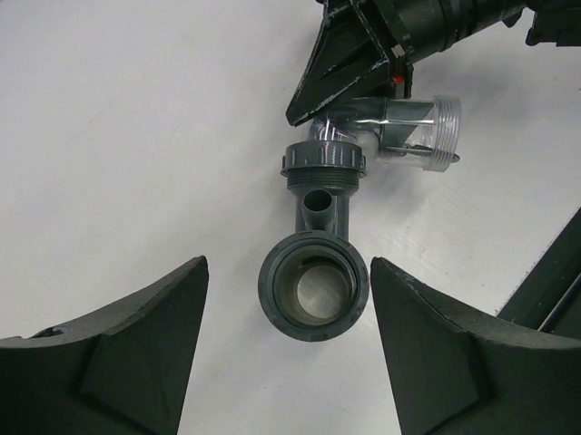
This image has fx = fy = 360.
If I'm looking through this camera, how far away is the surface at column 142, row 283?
343 mm

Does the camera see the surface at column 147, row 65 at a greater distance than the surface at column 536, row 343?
yes

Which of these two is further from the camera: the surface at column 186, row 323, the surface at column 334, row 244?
the surface at column 334, row 244

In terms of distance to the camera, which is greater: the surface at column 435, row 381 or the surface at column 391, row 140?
the surface at column 391, row 140

